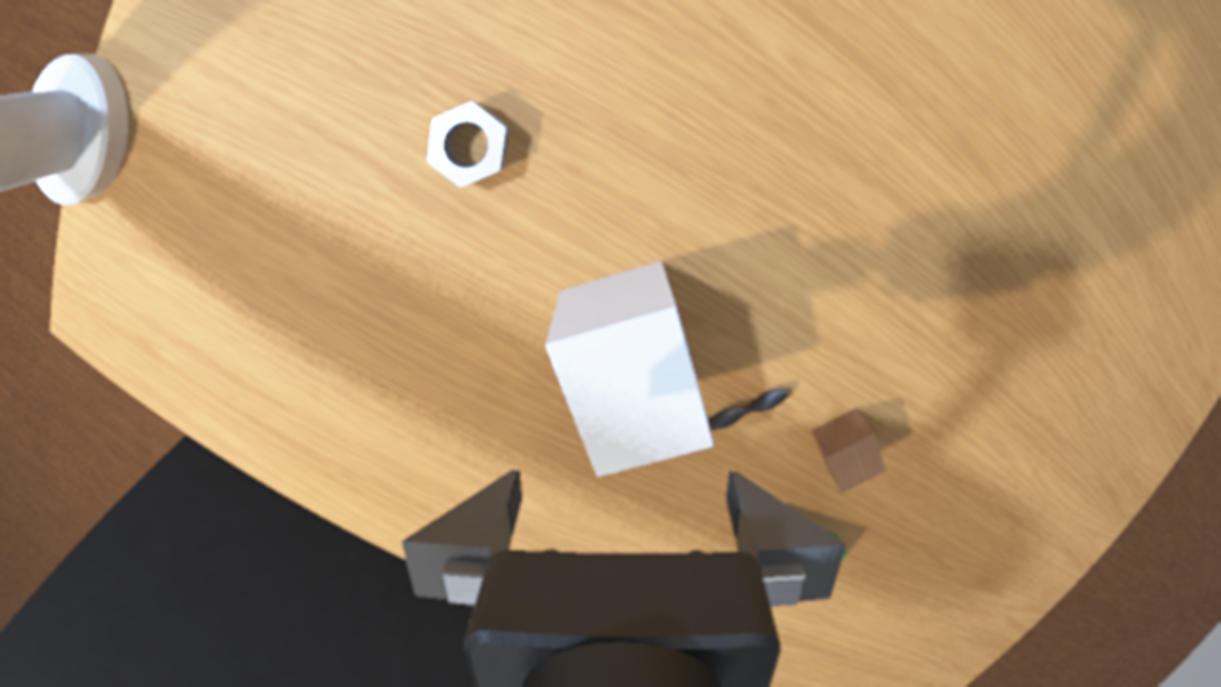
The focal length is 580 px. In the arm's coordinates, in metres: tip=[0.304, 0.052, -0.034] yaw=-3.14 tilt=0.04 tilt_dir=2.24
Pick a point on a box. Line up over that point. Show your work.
Box: pixel (628, 371)
Spot straight below the gripper: (621, 412)
Offset right in the picture: about 0.002 m
Offset up in the picture: about 0.017 m
Picture right, in the arm's axes = (cos(yaw), sin(yaw)) = (cos(-3.14), sin(-3.14)) = (-1.000, -0.002)
Picture up, in the arm's axes = (-sin(yaw), cos(yaw)) = (0.002, -1.000)
Move = offset right * picture right + offset up * picture up = 0.002 * (-1.000, -0.002) + 0.017 * (0.002, -1.000) = (-0.002, -0.017) m
Target = tip + move = (0.304, 0.052) + (-0.002, -0.017) = (0.302, 0.035) m
Length of the move = sqrt((-0.002)^2 + (-0.017)^2) = 0.017 m
Lined up before moving (within 0.02 m)? 0.017 < 0.02, so yes
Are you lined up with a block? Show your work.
Block: pixel (849, 451)
Spot straight below the gripper: (621, 412)
Offset right in the picture: about 0.119 m
Offset up in the picture: about -0.048 m
Picture right, in the arm's axes = (cos(yaw), sin(yaw)) = (cos(-3.14), sin(-3.14)) = (-1.000, -0.002)
Picture up, in the arm's axes = (-sin(yaw), cos(yaw)) = (0.002, -1.000)
Move = offset right * picture right + offset up * picture up = 0.119 * (-1.000, -0.002) + (-0.048) * (0.002, -1.000) = (-0.119, 0.048) m
Target = tip + move = (0.304, 0.052) + (-0.119, 0.048) = (0.185, 0.100) m
Length of the move = sqrt((-0.119)^2 + 0.048^2) = 0.128 m
Lined up (within 0.02 m)? 0.128 >= 0.02, so no
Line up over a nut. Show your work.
Nut: pixel (447, 153)
Spot straight below the gripper: (621, 412)
Offset right in the picture: about -0.076 m
Offset up in the picture: about 0.095 m
Picture right, in the arm's axes = (cos(yaw), sin(yaw)) = (cos(-3.14), sin(-3.14)) = (-1.000, -0.002)
Picture up, in the arm's axes = (-sin(yaw), cos(yaw)) = (0.002, -1.000)
Move = offset right * picture right + offset up * picture up = -0.076 * (-1.000, -0.002) + 0.095 * (0.002, -1.000) = (0.076, -0.095) m
Target = tip + move = (0.304, 0.052) + (0.076, -0.095) = (0.380, -0.043) m
Length of the move = sqrt(0.076^2 + (-0.095)^2) = 0.122 m
Lined up before moving (within 0.02 m)? 0.122 >= 0.02, so no
